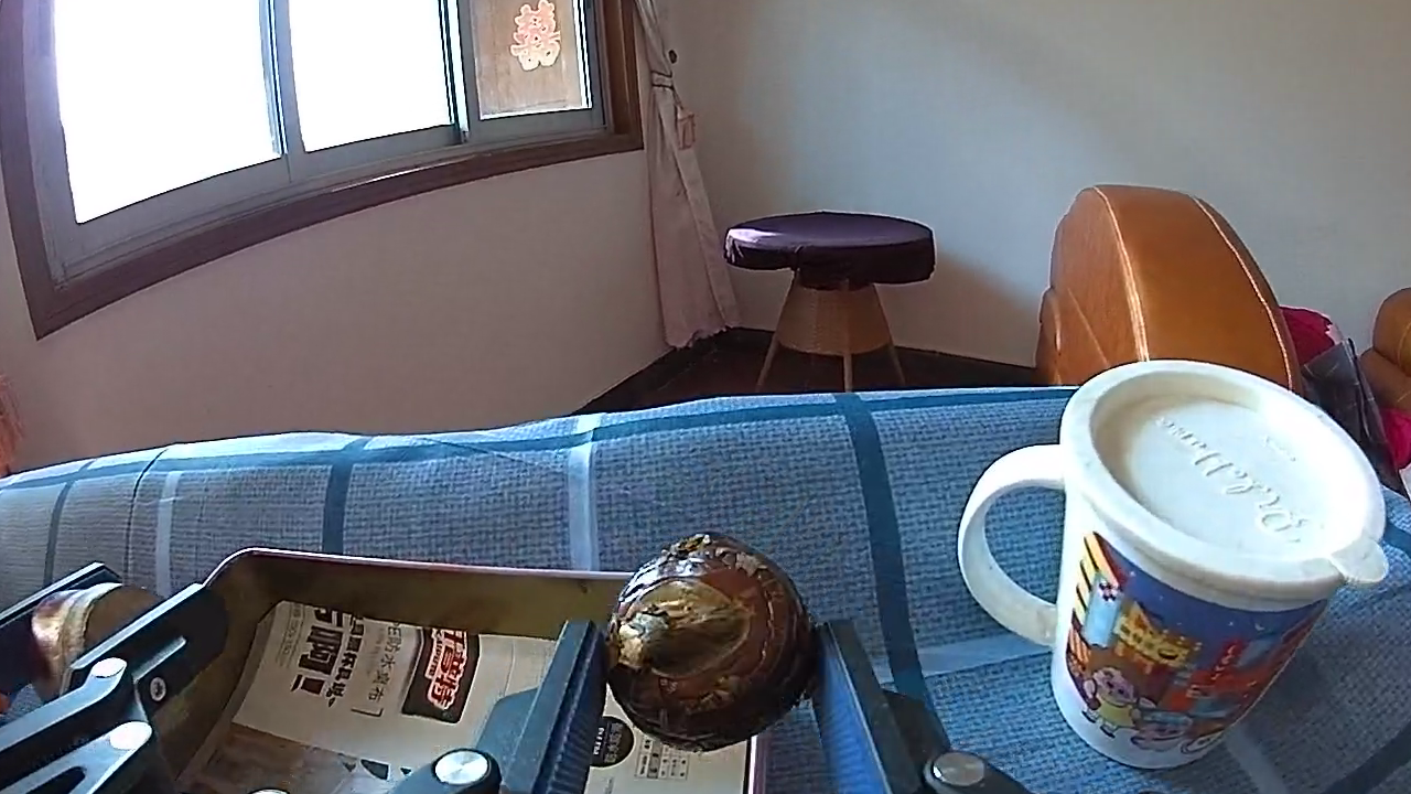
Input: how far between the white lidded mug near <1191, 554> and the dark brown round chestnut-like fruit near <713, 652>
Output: 10.4 cm
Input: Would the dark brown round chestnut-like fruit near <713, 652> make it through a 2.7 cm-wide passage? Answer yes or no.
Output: no
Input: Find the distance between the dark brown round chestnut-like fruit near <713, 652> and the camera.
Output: 10.9 cm
